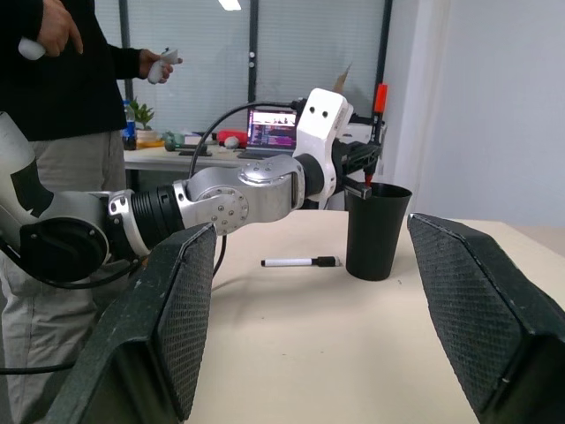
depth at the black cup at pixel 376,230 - 41.2 cm
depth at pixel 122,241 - 31.2 cm
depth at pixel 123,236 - 31.1 cm
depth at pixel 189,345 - 7.3 cm
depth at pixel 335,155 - 37.3 cm
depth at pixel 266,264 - 46.7 cm
